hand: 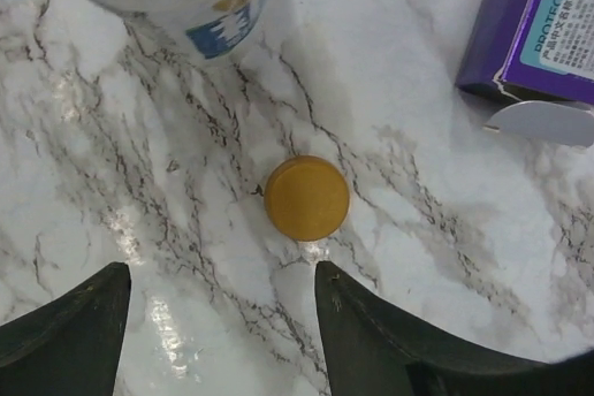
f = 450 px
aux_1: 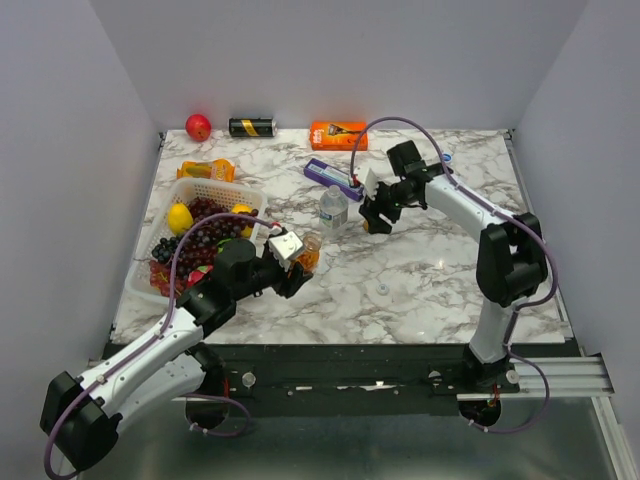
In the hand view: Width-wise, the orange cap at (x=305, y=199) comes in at 4 centimetres.
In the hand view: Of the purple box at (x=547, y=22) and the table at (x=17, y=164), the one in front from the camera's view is the purple box.
